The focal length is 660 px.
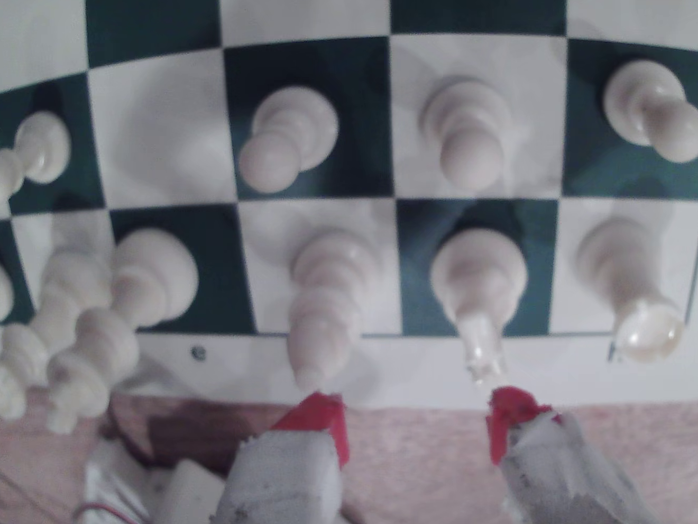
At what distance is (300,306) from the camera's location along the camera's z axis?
135mm

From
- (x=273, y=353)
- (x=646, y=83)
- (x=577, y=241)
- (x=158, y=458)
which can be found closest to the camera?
(x=646, y=83)

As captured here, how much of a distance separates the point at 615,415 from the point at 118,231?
14.4 centimetres

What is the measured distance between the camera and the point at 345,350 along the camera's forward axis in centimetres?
12.7

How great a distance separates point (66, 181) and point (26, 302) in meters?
0.05

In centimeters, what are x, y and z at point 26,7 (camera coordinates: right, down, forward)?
(-8.8, -6.6, 13.3)

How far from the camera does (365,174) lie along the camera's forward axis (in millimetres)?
144

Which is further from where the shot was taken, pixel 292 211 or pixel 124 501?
pixel 124 501

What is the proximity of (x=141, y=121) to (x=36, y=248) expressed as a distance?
2.14 inches

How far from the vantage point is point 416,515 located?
19.3 cm

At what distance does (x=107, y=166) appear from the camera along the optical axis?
151 millimetres

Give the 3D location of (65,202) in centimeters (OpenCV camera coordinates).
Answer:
(-7.7, -1.6, 15.7)

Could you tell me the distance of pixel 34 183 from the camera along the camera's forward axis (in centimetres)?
15.6

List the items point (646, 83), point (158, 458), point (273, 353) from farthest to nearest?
point (158, 458)
point (273, 353)
point (646, 83)

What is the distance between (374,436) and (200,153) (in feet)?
0.30

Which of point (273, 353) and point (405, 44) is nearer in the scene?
point (405, 44)

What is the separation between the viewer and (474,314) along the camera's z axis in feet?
0.39

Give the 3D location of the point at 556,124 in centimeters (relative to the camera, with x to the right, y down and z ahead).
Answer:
(4.4, -3.0, 13.3)

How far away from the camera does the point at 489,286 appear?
132 mm

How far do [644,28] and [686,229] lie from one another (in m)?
0.05

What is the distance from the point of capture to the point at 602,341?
0.15 m

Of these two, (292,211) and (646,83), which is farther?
(292,211)

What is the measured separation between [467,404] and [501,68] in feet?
0.29
